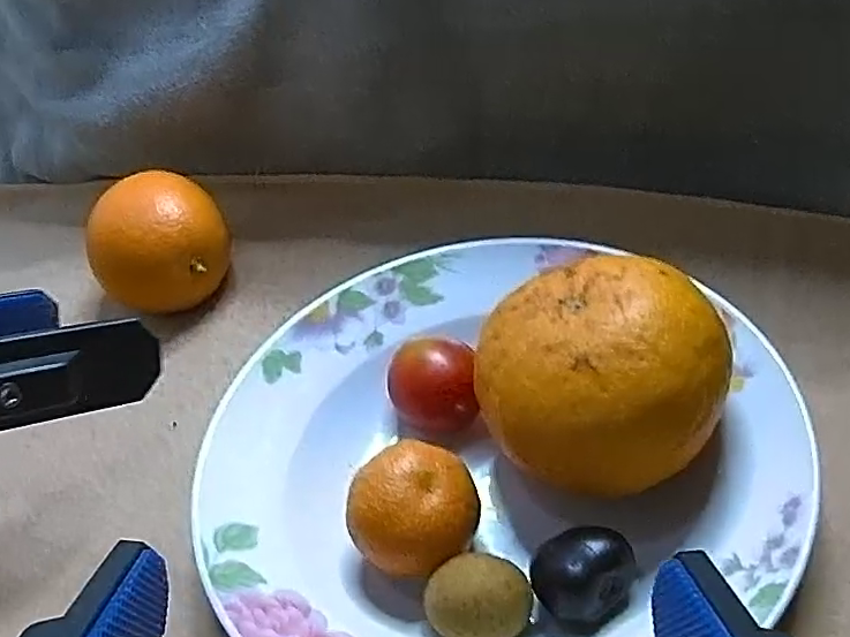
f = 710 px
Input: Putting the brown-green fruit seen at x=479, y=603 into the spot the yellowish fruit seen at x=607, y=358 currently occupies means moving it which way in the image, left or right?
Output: right
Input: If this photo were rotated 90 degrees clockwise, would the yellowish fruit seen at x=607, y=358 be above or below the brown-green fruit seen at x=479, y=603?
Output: below
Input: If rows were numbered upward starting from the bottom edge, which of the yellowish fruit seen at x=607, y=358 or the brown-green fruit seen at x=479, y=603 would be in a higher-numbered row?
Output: the yellowish fruit
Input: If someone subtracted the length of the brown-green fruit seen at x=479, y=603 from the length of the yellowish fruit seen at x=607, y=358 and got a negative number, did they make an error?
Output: yes
